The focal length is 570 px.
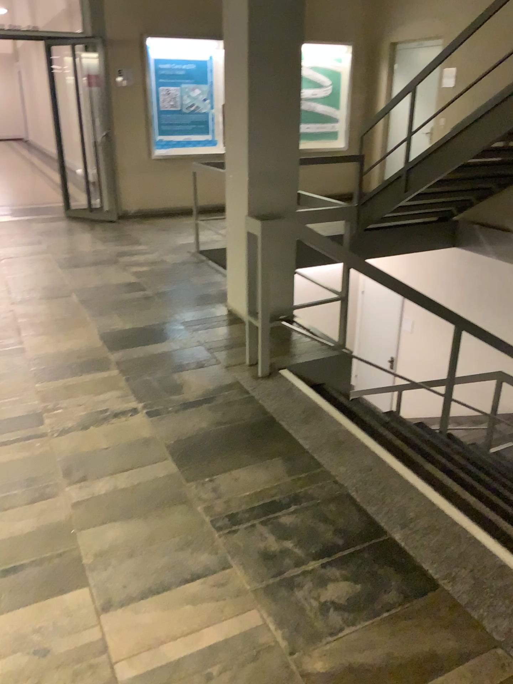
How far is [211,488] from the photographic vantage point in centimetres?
233

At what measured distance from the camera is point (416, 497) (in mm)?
2277

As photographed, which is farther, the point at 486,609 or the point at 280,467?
the point at 280,467

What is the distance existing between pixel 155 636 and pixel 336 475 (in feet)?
3.34

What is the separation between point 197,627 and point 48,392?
70.0 inches

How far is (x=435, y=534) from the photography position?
2.10 metres

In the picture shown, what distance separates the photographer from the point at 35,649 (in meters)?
1.64

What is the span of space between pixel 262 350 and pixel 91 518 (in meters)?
1.39

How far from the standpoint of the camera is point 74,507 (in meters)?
2.21

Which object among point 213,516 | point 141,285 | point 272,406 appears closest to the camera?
point 213,516

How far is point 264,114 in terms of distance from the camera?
352cm

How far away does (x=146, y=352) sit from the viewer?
3.59m

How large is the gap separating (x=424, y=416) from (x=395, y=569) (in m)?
2.47

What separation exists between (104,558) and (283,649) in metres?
0.70

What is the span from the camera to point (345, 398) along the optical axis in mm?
3514

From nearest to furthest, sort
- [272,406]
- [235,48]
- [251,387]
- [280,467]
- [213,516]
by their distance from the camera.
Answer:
1. [213,516]
2. [280,467]
3. [272,406]
4. [251,387]
5. [235,48]

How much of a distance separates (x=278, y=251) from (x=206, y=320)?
1.24m

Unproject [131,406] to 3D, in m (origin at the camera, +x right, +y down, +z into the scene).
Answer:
(-0.65, 0.37, 2.97)

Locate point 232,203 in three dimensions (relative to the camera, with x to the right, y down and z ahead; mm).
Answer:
(-151, -867, 3746)

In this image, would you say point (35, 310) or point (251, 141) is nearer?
point (251, 141)

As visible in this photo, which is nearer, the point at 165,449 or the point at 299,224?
the point at 165,449

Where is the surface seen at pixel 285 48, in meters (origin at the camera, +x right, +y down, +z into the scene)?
(0.18, -1.71, 3.39)

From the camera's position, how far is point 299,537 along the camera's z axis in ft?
6.82
